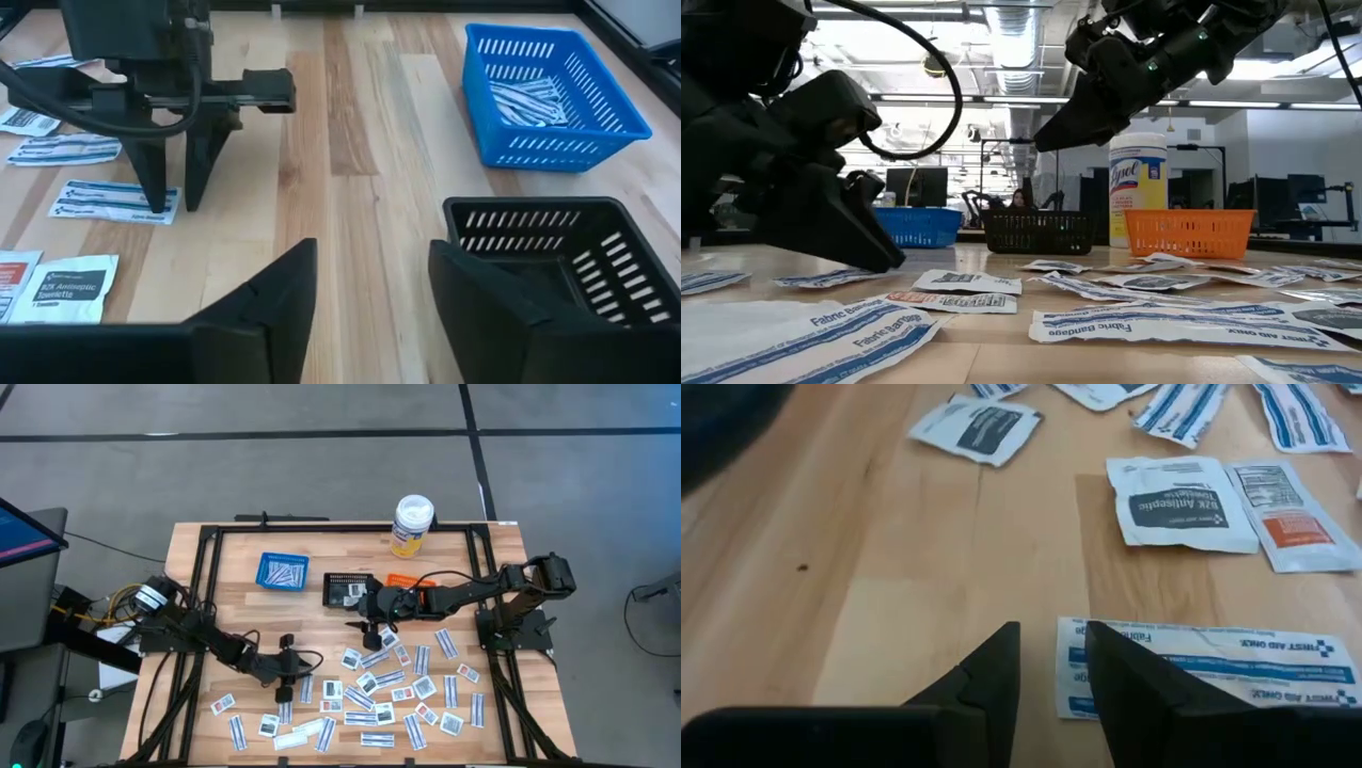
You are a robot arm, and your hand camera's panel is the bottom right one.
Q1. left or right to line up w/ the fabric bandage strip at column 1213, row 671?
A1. right

